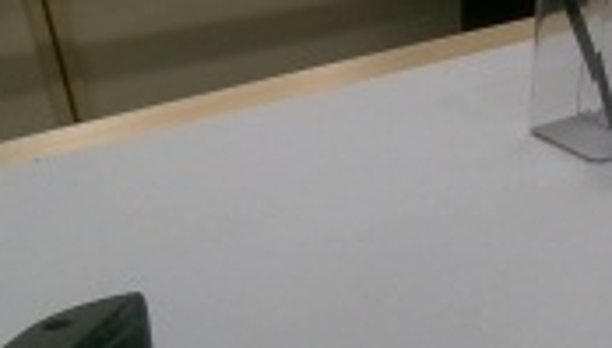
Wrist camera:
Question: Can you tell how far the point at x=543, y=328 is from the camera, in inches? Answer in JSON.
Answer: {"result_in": 10.9}

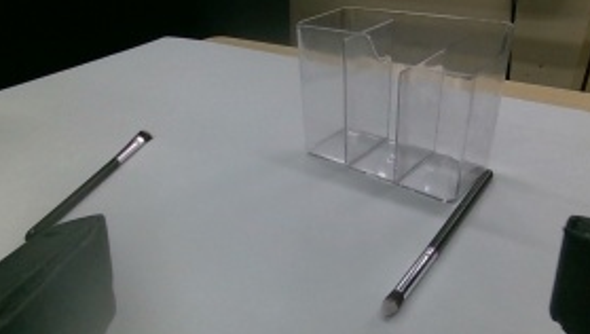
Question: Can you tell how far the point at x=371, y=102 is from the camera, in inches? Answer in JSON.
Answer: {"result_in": 11.9}

